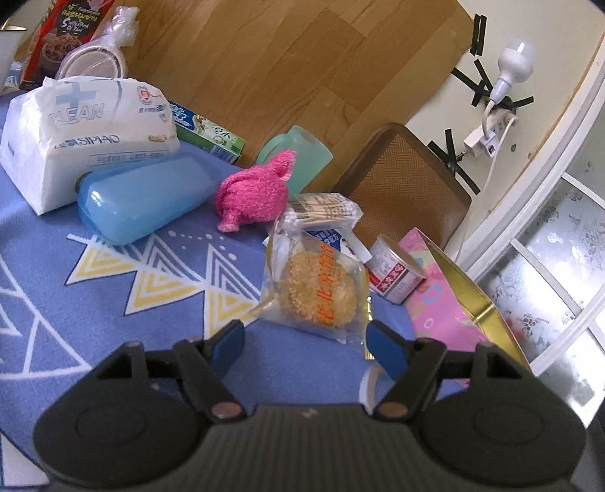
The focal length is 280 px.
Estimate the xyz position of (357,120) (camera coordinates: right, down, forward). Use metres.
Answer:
(0.087, -0.257, 0.467)

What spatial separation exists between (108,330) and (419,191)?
0.58 meters

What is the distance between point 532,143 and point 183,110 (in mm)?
869

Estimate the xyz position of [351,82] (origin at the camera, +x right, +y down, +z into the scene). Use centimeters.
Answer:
(7.2, -31.0, 41.7)

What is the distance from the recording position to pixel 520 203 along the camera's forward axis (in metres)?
0.63

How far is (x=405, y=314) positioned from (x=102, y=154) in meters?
0.35

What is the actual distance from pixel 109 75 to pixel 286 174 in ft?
0.82

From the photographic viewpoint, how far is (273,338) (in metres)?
0.18

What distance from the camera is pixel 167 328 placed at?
0.427 feet

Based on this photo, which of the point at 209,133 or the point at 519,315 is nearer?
the point at 209,133

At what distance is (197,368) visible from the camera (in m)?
0.08

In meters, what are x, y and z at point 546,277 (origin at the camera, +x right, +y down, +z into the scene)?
(0.611, 0.043, 0.537)

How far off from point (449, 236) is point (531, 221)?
0.28m

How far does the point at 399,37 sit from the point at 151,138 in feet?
1.48

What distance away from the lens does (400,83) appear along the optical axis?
428 millimetres

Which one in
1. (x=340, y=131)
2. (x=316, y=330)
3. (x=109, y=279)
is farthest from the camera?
(x=340, y=131)

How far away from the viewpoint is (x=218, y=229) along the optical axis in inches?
9.09

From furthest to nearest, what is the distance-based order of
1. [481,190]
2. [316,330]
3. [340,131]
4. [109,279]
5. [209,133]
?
[481,190] → [340,131] → [209,133] → [316,330] → [109,279]

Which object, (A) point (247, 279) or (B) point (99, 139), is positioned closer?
(B) point (99, 139)

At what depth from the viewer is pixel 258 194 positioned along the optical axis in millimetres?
229

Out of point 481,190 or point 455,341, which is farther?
point 481,190

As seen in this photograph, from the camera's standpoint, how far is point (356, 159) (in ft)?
1.62

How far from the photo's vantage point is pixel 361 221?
0.56m
